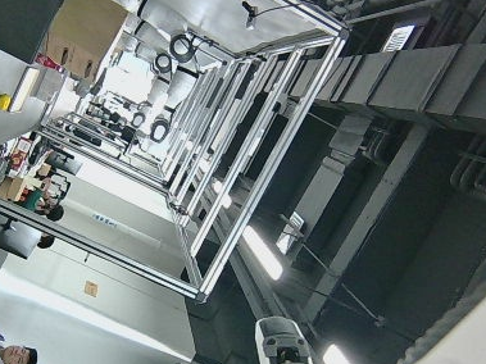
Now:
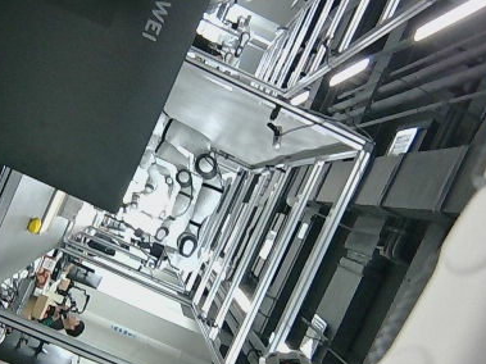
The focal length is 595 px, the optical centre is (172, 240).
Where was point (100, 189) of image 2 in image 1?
[14, 38]
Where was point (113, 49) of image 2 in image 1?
out of view
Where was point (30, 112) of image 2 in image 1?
out of view
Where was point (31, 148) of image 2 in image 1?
out of view
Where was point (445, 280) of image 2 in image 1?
moved
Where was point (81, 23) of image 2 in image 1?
out of view
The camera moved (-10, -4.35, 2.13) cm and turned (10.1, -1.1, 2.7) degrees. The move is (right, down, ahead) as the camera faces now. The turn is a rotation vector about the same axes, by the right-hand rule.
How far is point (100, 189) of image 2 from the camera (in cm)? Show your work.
In image 1: (14, 38)
Lens distortion: small
With the camera's turn undone = (14, 38) rotated by (-10.1, 1.1, -2.7) degrees = (26, 157)
Disparity in x = 26 - 100 = -74 px
Pixels from centre = 26 - 172 = -146 px
Depth = (focal length · move right - pixels from centre · move ahead) / disparity = (595 · (-10) - (-146) · 2.13) / (-74) = (-5950 - (-310.98)) / (-74) = -5639.02 / (-74) = 76.2 cm
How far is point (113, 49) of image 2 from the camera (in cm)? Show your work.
In image 1: out of view, so can't triangulate
Depth by eye ≈ 73.8 cm
